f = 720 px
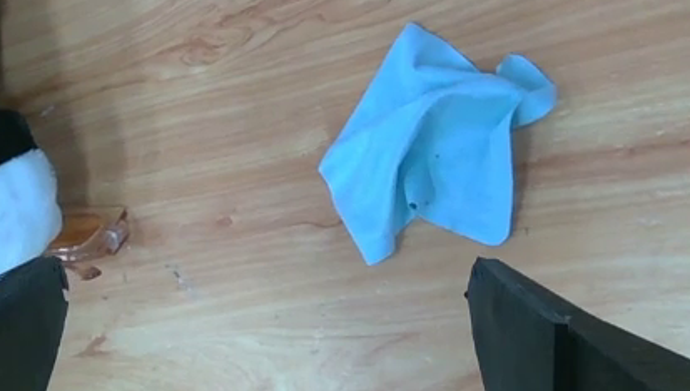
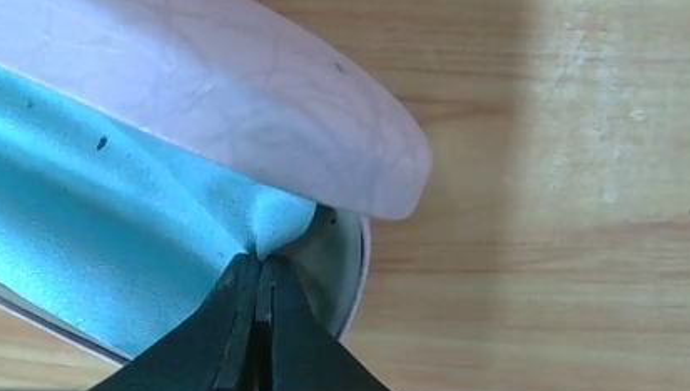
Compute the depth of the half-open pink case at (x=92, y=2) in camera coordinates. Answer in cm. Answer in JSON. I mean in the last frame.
{"result_cm": 8.2}

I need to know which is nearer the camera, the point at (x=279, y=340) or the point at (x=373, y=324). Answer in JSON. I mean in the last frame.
{"result": "point at (x=279, y=340)"}

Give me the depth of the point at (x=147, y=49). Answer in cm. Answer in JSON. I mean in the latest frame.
{"result_cm": 8.4}

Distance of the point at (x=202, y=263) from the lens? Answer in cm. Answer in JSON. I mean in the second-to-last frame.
{"result_cm": 39.6}

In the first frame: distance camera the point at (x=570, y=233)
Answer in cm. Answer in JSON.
{"result_cm": 34.1}

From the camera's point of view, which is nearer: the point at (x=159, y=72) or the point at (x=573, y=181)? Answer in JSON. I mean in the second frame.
{"result": "point at (x=159, y=72)"}

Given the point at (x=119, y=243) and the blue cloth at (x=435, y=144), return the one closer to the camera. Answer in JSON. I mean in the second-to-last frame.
{"result": "blue cloth at (x=435, y=144)"}

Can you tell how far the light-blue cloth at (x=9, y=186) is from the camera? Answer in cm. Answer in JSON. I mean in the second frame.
{"result_cm": 14.8}

